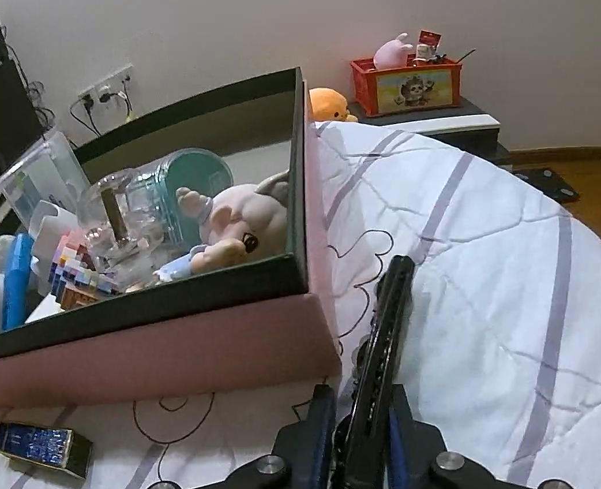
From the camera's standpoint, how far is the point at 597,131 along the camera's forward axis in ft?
4.285

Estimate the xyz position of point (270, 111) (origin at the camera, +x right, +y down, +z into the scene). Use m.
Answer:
(-0.027, -0.112, 0.284)

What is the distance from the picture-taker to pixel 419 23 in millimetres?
1063

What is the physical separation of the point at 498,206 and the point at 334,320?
0.115 meters

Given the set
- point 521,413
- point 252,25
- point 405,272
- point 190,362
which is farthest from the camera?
point 252,25

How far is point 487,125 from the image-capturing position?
935mm

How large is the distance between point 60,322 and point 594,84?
198.2cm

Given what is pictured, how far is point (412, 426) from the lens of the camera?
3.30 inches

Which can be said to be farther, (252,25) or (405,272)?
(252,25)

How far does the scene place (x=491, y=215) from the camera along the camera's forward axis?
0.548 ft

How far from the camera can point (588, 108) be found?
123.0 centimetres

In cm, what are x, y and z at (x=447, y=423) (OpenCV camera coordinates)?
(4.7, 5.7, 9.7)

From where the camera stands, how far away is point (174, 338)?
0.108 metres

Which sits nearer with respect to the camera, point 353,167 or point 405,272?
point 405,272

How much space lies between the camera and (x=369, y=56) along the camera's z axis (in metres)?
1.145

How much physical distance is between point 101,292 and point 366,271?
0.127m

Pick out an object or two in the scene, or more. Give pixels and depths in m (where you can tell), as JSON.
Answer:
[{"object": "long black clip", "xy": [383, 351], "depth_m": 0.111}, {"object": "small dark blue packet", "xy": [43, 444]}, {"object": "pink box", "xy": [150, 351], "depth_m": 0.112}, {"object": "bed", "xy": [565, 282], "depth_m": 0.124}]
